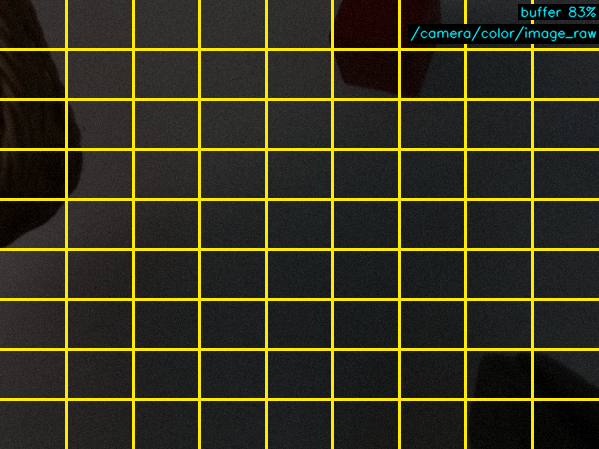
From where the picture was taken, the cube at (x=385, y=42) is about 31.4 cm away.
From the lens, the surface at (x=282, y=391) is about 32.6 cm away.
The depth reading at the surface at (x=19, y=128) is 18.5 cm.
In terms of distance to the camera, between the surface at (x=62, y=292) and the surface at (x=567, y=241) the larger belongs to the surface at (x=62, y=292).
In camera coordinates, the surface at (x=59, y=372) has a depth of 36.5 cm.
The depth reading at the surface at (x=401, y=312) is 32.2 cm.
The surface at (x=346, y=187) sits 35.2 cm from the camera.
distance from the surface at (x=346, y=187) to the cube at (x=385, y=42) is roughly 8.7 cm
